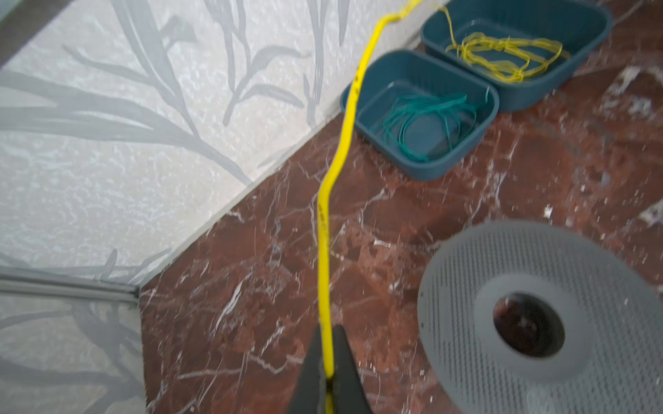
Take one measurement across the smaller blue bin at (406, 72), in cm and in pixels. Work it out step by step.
Physical size ≈ 18.4 cm
Edges: (395, 163), (445, 63)
Size in the image = √((445 − 395)² + (163 − 63)²) = 112 px
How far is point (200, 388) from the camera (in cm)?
39.7
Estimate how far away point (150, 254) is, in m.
0.554
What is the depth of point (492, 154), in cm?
36.6
